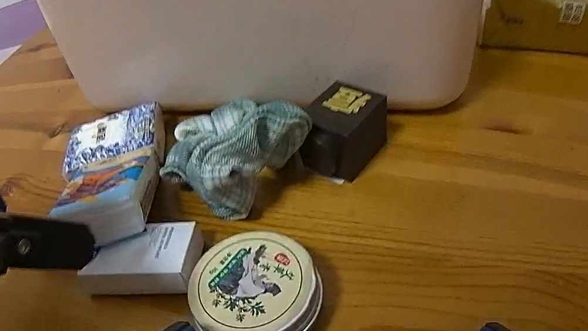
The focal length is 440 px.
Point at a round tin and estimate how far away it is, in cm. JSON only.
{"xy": [254, 290], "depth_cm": 16.5}
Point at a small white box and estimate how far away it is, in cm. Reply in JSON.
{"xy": [156, 261], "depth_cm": 18.2}
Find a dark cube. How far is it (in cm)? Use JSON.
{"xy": [348, 117], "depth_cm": 21.2}
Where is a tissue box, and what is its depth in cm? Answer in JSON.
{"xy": [580, 14], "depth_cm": 27.5}
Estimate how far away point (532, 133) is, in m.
0.247
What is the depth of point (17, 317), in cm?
18.3
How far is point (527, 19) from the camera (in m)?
0.286
